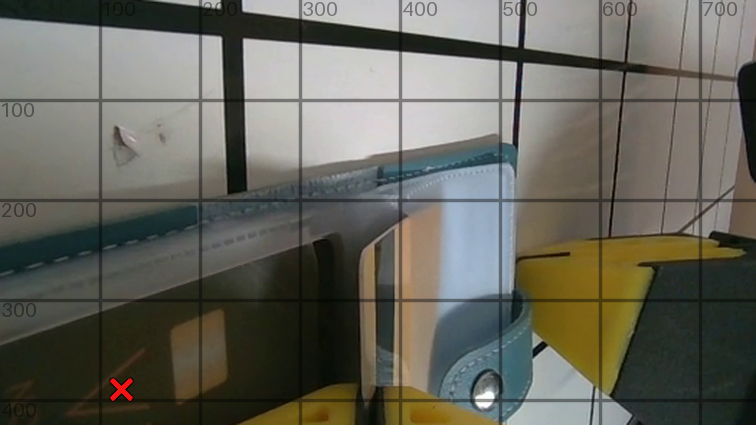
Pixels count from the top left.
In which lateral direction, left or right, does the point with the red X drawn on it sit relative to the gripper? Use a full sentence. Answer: Relative to my fingers, the point with the red X drawn on it is on my left.
